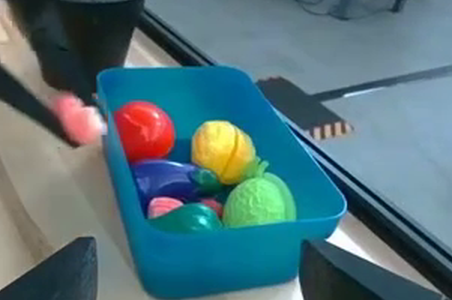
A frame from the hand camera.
### is the fruit at [222, 147] thinner than 34 mm across
True or false?
False

### Which of the two, the fruit at [222, 147] or the bright green rounded toy at [260, 204], is further from the camera?
The fruit

### How distant is the fruit at [222, 147] from the teal-blue rectangular plastic tub at [189, 264] (millimetres)? A rough figure will do.
118 mm

